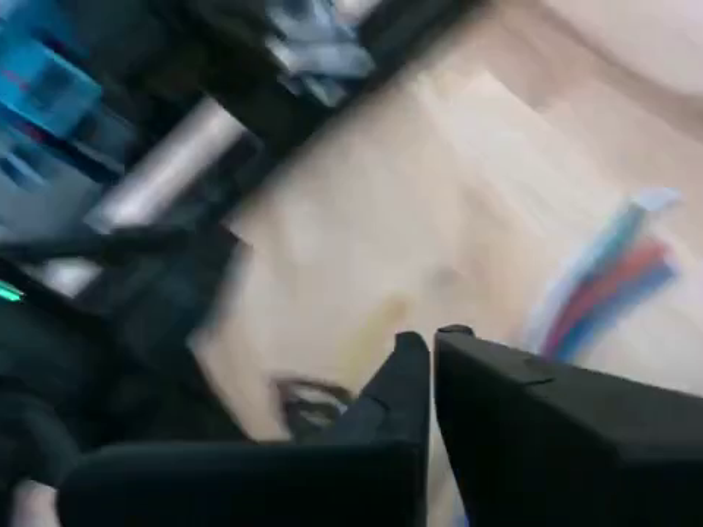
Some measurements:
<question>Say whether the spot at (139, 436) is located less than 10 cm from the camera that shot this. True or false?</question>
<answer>False</answer>
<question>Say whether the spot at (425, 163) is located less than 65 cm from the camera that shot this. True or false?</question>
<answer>True</answer>
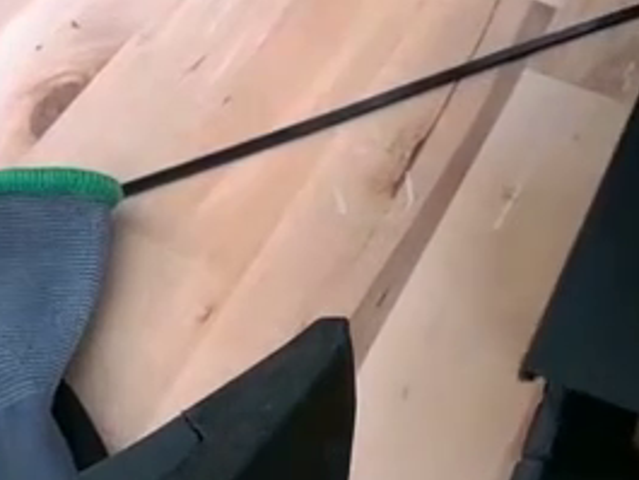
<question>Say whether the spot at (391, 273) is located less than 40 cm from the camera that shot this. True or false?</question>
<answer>True</answer>
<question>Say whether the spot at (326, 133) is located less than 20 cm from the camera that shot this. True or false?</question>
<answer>False</answer>
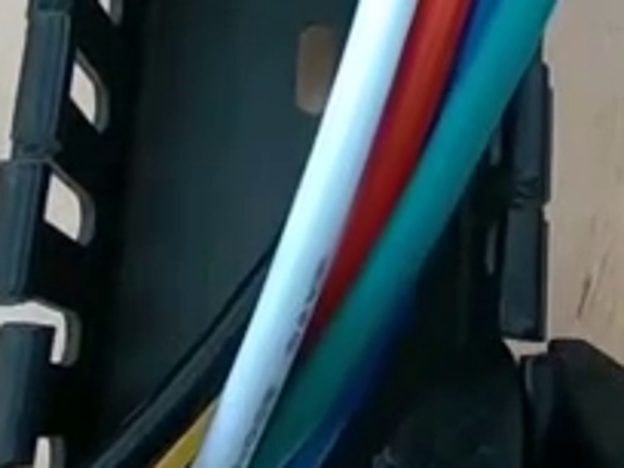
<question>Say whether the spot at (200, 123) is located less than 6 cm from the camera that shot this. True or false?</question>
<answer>False</answer>
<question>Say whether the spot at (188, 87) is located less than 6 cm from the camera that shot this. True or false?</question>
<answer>False</answer>
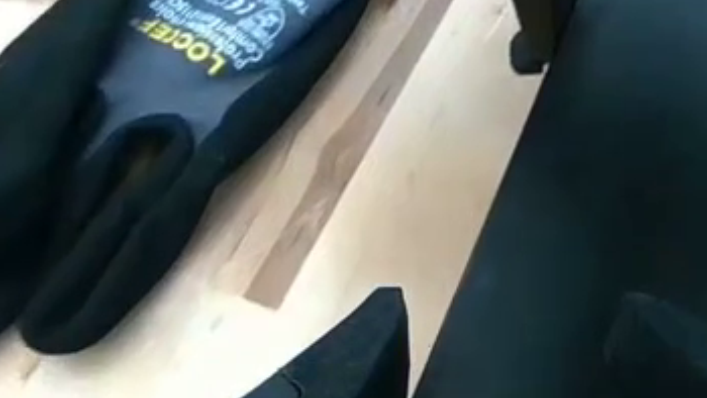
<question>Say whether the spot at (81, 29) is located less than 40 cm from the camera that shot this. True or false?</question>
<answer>True</answer>
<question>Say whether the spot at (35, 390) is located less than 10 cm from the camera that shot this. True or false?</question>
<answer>False</answer>
